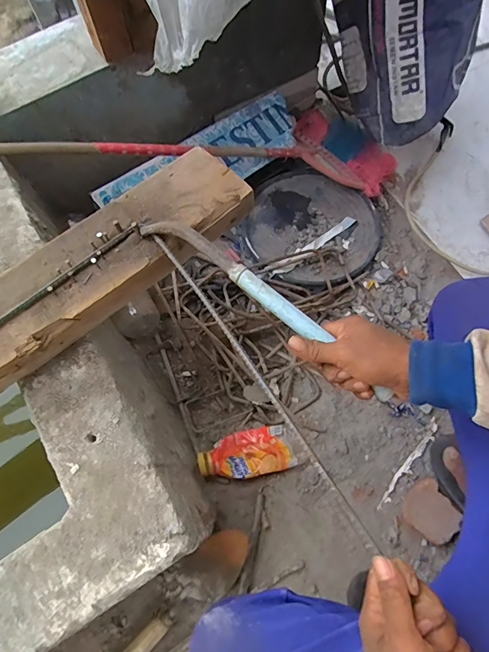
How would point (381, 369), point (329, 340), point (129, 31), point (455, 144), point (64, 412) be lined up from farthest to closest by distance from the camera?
point (455, 144)
point (129, 31)
point (64, 412)
point (329, 340)
point (381, 369)

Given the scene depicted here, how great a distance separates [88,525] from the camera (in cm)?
43.4

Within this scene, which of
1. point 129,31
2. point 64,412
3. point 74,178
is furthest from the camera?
point 74,178

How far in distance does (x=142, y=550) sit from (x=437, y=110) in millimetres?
833

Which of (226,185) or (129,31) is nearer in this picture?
(226,185)

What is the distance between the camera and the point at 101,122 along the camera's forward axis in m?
0.74

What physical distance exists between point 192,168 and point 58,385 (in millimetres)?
323

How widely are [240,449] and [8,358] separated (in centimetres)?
41.0

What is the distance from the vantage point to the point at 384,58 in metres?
0.71

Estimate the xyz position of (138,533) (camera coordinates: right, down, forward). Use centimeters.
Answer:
(-11.4, 22.1, 43.0)

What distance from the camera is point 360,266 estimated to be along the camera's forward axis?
833 millimetres

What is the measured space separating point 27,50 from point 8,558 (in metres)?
0.78

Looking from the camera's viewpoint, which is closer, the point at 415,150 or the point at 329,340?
the point at 329,340

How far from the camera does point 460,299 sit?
0.47m

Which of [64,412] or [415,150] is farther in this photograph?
[415,150]

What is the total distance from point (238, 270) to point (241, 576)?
20.03 inches

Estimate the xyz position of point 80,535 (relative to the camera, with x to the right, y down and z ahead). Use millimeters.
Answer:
(-176, 224, 430)

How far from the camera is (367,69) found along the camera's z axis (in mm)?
746

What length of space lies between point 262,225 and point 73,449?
1.950ft

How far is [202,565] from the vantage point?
0.65m

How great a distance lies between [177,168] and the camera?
1.748 ft

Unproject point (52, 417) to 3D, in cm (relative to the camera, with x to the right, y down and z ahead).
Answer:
(-22.7, 10.8, 47.5)

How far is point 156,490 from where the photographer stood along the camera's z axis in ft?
1.46
